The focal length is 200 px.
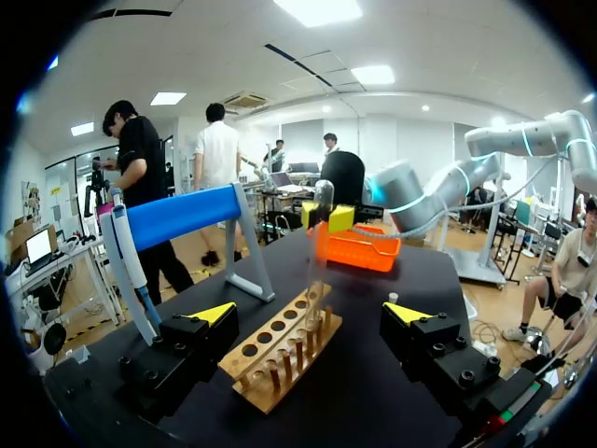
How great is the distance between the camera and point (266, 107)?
398.1 centimetres

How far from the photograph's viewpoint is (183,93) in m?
2.236

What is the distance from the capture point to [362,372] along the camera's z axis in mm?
259

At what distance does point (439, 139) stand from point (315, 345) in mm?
5479

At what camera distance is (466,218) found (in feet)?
11.072

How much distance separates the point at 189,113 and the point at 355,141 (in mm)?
4352

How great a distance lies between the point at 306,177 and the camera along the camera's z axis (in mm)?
5382

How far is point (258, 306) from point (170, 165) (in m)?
5.547

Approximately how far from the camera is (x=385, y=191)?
0.373 meters

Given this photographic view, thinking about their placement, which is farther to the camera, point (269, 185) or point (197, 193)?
point (269, 185)

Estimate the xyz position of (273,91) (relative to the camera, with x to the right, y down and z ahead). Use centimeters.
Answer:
(-66.5, -275.1, 306.1)

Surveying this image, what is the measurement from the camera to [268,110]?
13.095ft

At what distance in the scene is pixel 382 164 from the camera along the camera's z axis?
4768 mm

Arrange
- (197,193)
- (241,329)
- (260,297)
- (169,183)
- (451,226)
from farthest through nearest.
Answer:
(169,183)
(451,226)
(260,297)
(241,329)
(197,193)

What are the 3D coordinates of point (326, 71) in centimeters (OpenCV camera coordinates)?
(29.0, -252.5, 231.1)

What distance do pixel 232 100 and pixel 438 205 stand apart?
170.54 inches

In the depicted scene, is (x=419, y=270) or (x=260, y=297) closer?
(x=260, y=297)
